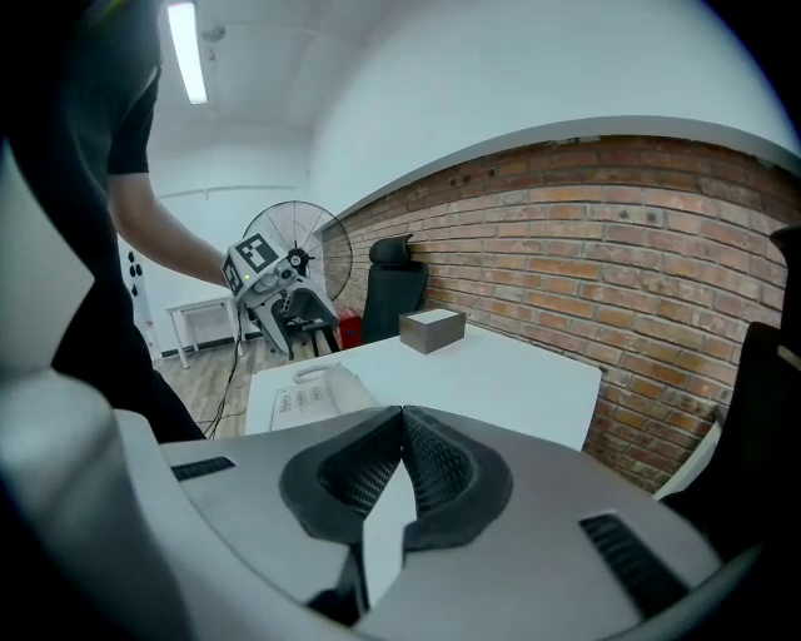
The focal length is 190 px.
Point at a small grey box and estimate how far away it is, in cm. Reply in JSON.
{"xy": [432, 332], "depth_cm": 56.9}
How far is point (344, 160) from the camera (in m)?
1.330
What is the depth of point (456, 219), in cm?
79.7
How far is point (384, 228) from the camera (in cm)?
126.4
